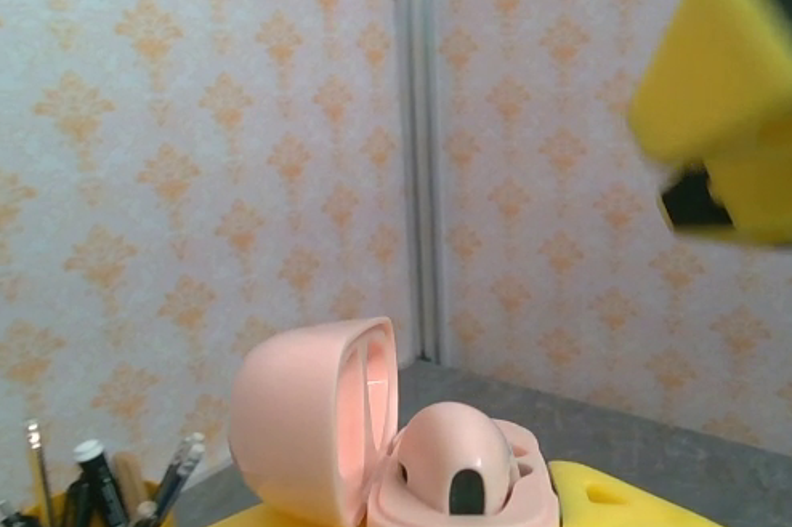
Q1. For my lab report, what is the width of the pink earbud in centimeters? Reply in plain English.
A1. The true width of the pink earbud is 1.3 centimeters.

